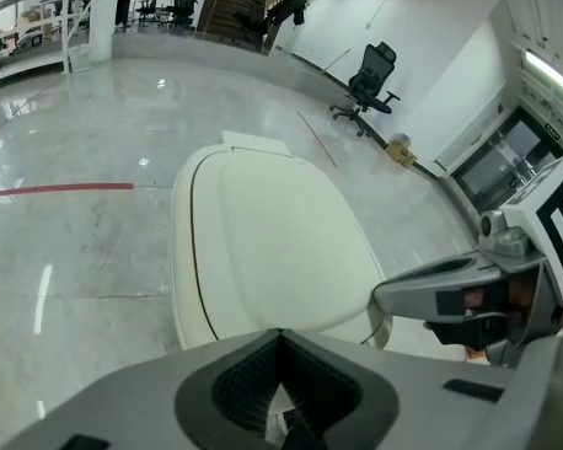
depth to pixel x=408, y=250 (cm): 106.0
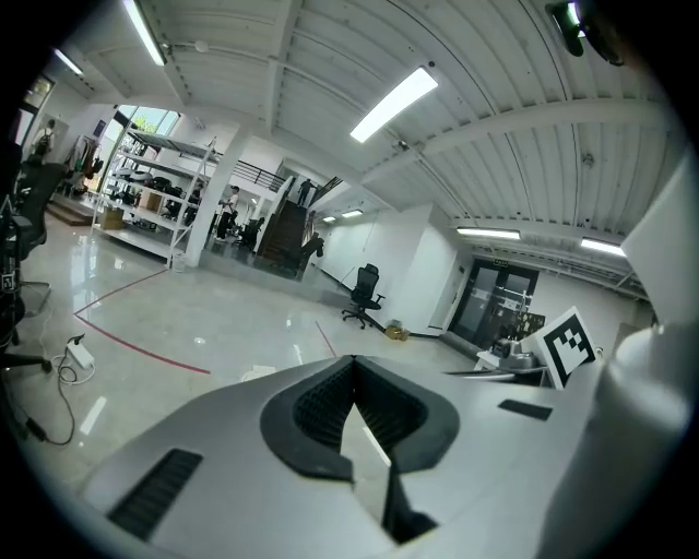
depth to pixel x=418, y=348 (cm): 286.8
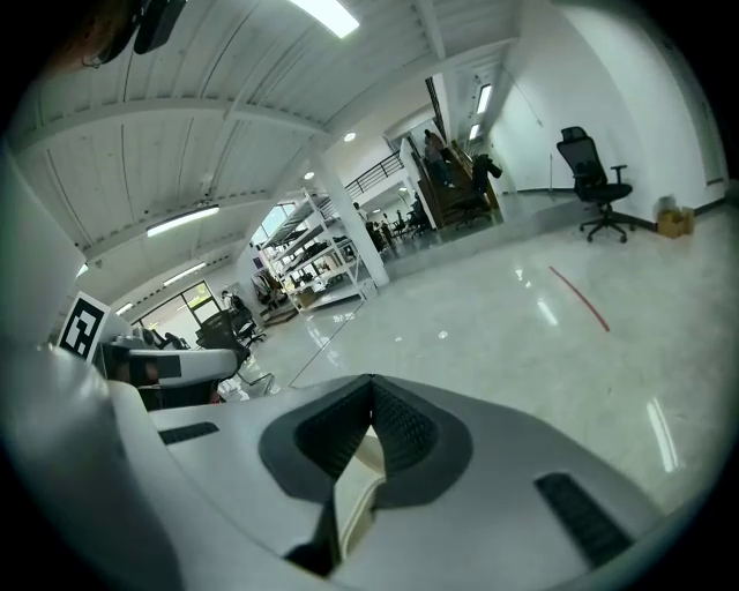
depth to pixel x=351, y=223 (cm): 278.5
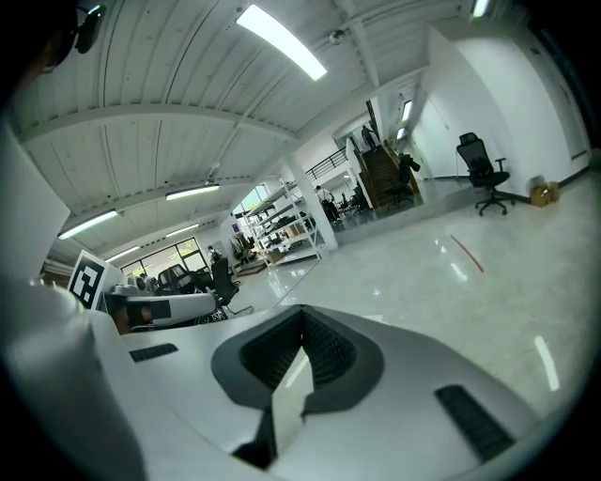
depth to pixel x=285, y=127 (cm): 246.2
